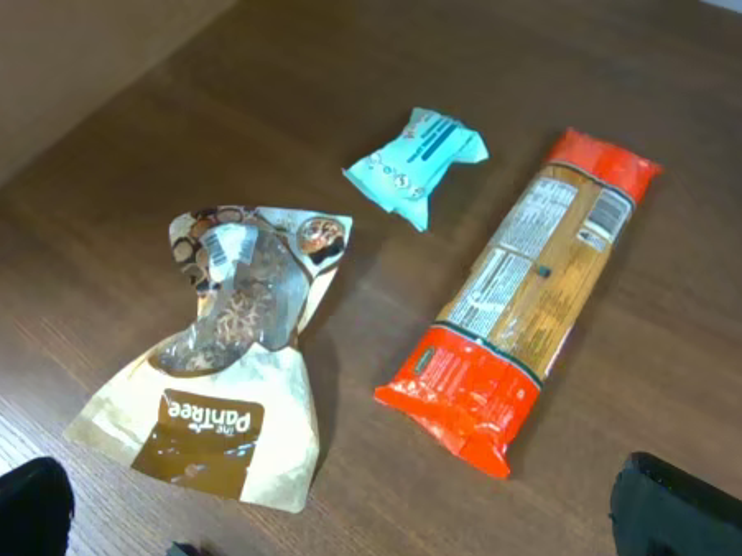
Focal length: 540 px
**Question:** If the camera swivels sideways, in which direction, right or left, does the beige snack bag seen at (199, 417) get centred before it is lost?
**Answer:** Left.

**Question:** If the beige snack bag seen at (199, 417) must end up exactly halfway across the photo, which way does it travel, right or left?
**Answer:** Right.

